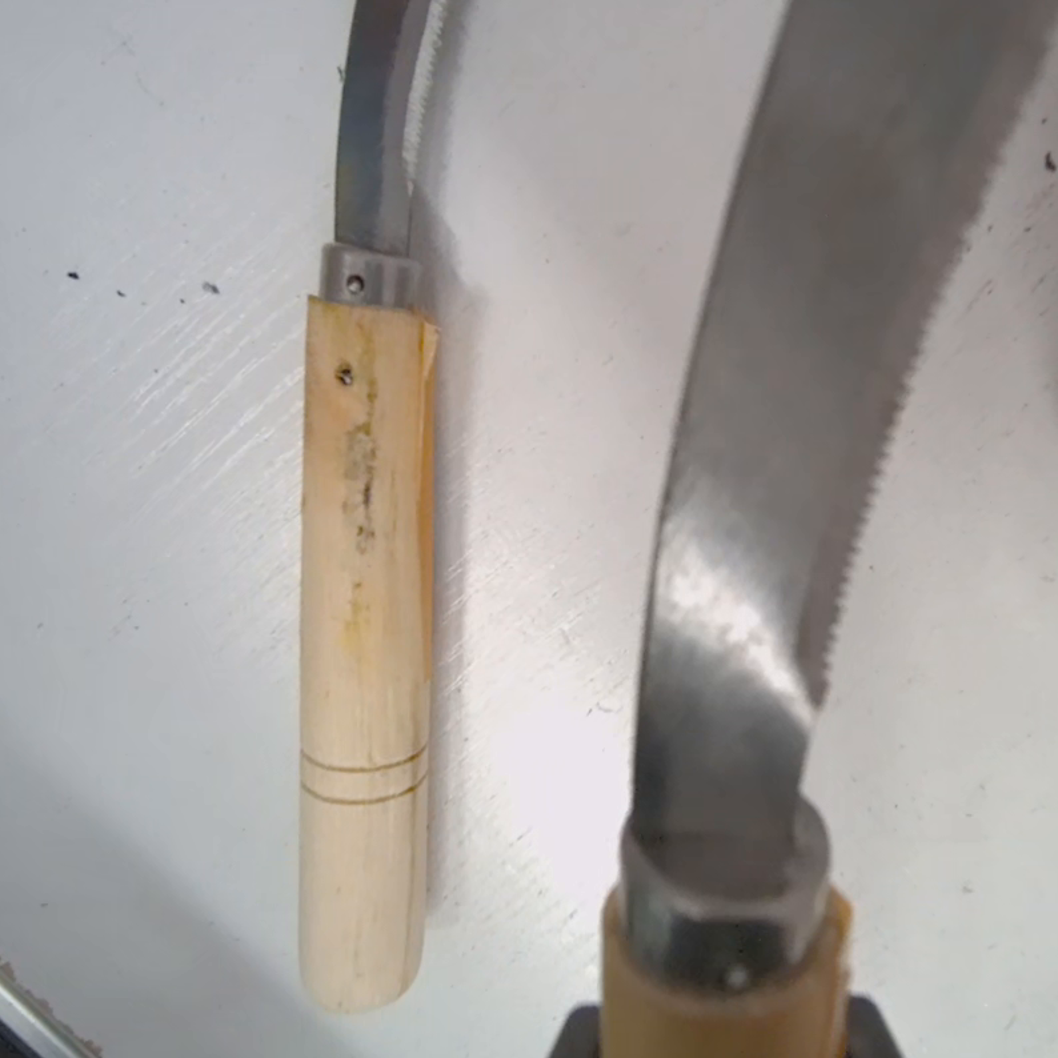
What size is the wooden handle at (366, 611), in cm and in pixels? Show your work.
Actual size ≈ 12.8 cm
Opposite edges: (363, 1009), (369, 308)
Size in the image = √((369 − 363)² + (1009 − 308)²) = 701 px
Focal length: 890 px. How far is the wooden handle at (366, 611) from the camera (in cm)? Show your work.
Depth = focal length × actual size ÷ size in the image = 890 × 12.8 ÷ 701 = 16.3 cm
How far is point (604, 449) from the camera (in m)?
0.18
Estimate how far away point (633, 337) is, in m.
0.17
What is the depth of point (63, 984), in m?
0.20
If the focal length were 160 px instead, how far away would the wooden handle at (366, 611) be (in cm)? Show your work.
Depth = focal length × actual size ÷ size in the image = 160 × 12.8 ÷ 701 = 2.9 cm
